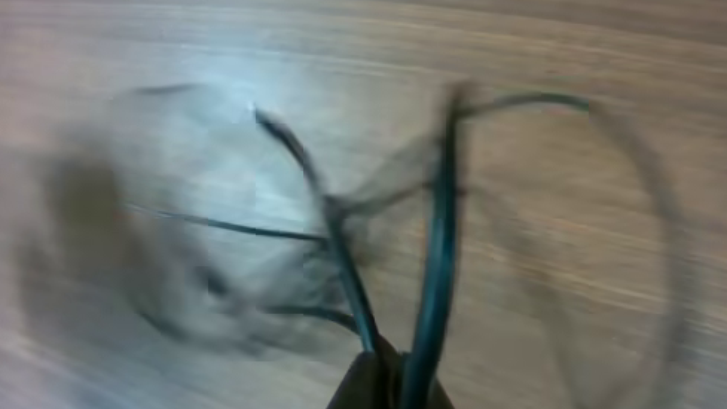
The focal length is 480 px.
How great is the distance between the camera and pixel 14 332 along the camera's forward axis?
37.4cm

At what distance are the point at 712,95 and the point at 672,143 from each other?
1.30 inches

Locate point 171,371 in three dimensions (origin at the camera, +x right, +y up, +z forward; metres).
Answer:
(-0.127, -0.111, 0.328)

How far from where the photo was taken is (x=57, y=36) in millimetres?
398

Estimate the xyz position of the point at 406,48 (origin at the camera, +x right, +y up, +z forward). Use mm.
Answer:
(28, 99, 304)

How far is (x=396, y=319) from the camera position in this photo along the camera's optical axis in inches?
11.24

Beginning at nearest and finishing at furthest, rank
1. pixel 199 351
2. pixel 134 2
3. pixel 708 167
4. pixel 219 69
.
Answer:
1. pixel 708 167
2. pixel 199 351
3. pixel 219 69
4. pixel 134 2

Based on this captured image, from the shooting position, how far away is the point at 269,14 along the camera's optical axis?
0.338m

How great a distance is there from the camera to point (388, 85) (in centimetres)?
30.4

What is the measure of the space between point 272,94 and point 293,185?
6.5 cm

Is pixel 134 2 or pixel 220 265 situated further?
pixel 134 2

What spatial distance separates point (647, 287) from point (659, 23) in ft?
0.485

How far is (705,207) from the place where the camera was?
0.790 ft

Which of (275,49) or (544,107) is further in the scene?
(275,49)

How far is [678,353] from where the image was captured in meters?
0.237

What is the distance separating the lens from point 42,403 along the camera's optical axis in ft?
1.174

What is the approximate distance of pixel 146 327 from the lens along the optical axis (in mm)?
338

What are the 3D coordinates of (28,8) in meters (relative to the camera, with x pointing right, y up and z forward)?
(-0.276, 0.163, 0.412)

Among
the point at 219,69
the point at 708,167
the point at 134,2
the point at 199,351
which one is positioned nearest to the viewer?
the point at 708,167

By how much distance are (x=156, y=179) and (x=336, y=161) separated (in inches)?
5.36

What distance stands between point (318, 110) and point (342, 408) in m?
0.265

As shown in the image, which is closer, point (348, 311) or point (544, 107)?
point (544, 107)

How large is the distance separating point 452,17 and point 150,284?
0.884 feet
